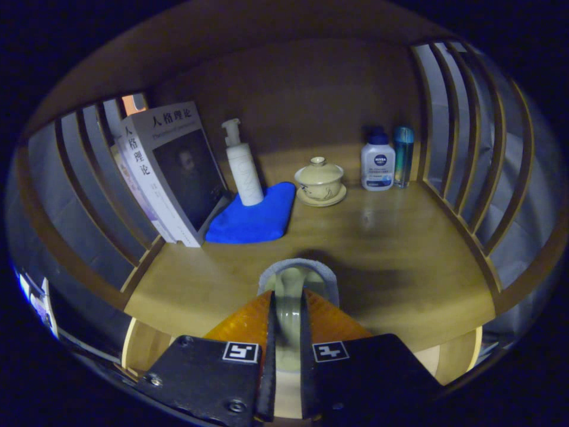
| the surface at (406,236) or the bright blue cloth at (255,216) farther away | the bright blue cloth at (255,216) |
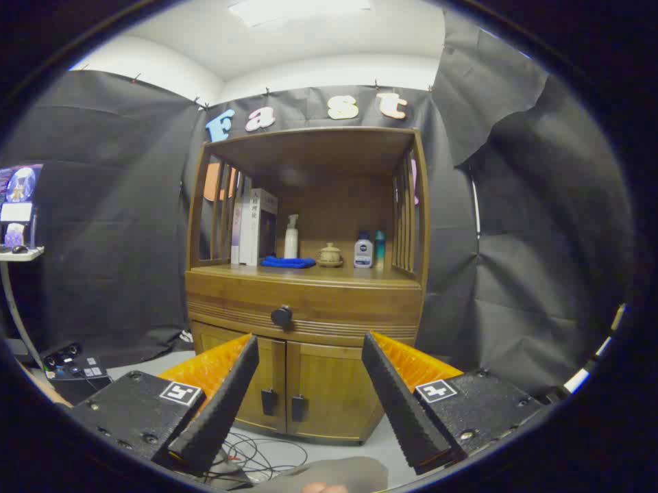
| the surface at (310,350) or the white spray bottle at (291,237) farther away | the white spray bottle at (291,237) |
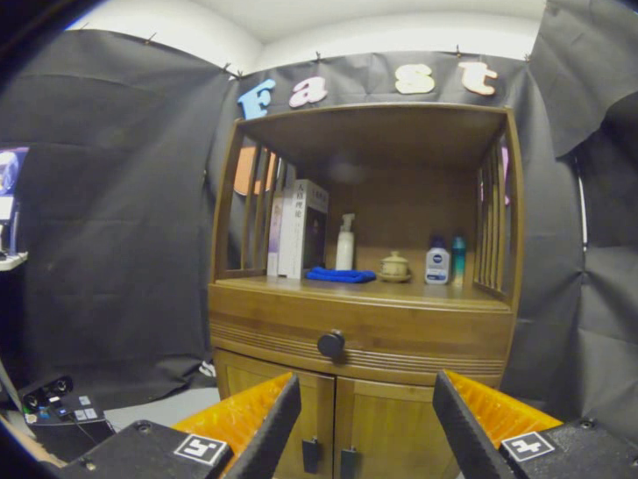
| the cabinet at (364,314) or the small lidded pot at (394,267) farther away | the small lidded pot |
